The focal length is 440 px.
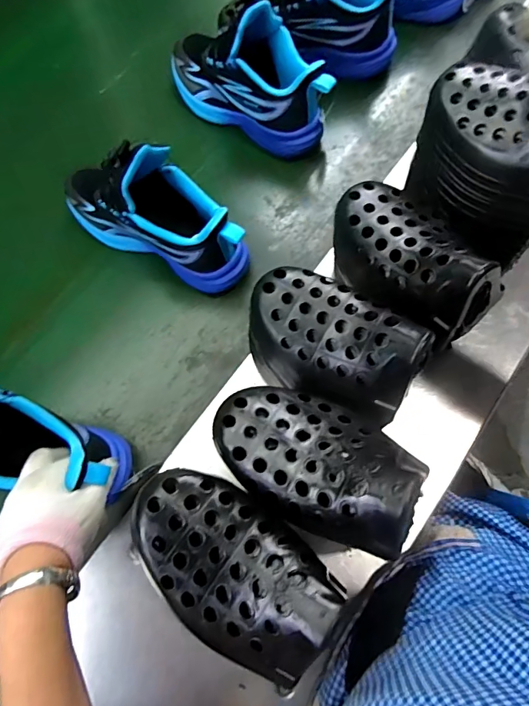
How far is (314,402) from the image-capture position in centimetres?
31.5

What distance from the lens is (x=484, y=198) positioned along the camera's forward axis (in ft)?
1.28

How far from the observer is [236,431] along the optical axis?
0.967 ft

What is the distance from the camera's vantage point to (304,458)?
278 millimetres

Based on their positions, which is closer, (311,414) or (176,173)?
(311,414)

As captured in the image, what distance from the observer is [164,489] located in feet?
0.93

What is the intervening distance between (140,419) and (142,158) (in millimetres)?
270

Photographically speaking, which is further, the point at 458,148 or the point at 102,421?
the point at 102,421

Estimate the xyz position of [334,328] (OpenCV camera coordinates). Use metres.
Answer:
(0.056, -0.020, 0.352)

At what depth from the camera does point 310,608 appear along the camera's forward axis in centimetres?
24.4

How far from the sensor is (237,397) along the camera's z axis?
0.31m

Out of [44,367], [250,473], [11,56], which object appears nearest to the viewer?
[250,473]

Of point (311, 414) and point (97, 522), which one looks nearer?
point (311, 414)

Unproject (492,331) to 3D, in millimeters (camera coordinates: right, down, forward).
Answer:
(245, -24, 471)

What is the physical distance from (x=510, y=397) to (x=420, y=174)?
30.7 centimetres

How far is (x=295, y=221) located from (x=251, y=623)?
1.457 ft

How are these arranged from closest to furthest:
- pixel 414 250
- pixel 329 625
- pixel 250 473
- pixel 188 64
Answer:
1. pixel 329 625
2. pixel 250 473
3. pixel 414 250
4. pixel 188 64

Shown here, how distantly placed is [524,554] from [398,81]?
624 millimetres

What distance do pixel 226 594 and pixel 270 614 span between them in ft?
0.10

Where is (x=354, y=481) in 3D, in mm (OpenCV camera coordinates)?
(53, 76, 258)

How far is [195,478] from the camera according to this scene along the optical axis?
294 mm

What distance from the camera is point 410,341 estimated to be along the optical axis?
313 millimetres

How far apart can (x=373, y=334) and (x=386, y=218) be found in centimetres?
10.8
